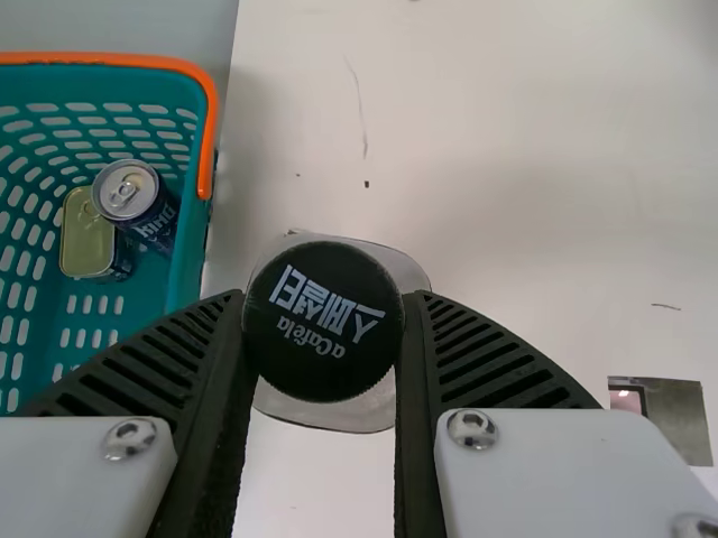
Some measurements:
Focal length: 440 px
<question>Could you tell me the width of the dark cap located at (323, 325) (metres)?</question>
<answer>~0.039m</answer>
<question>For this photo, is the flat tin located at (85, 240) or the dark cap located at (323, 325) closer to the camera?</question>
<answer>the dark cap</answer>
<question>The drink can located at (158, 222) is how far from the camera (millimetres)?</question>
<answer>~367mm</answer>
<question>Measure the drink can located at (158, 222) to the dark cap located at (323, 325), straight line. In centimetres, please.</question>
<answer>~31.2cm</answer>
